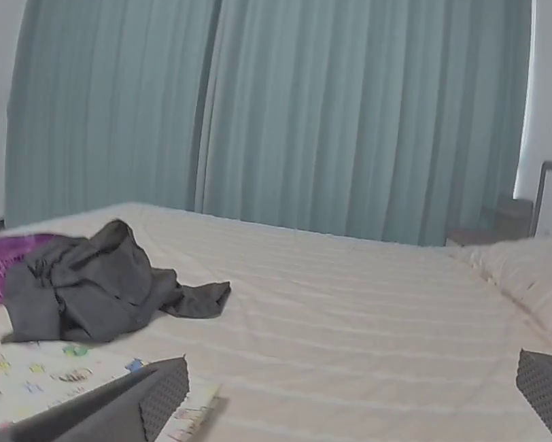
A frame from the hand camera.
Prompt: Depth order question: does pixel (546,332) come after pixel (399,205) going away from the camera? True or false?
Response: False.

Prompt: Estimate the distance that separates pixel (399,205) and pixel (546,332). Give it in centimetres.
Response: 120 cm.

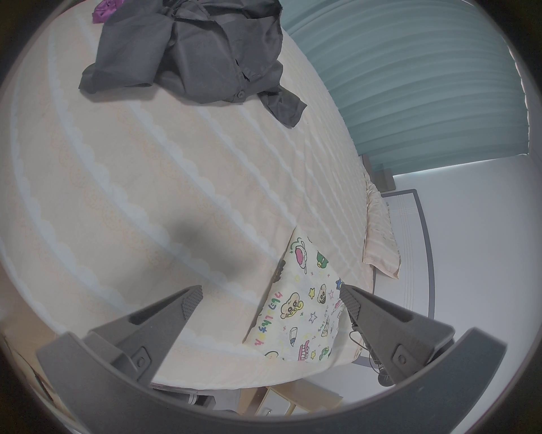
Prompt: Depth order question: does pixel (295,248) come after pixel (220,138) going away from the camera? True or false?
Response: True.

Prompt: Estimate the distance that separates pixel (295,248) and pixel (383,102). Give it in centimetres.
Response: 154 cm.

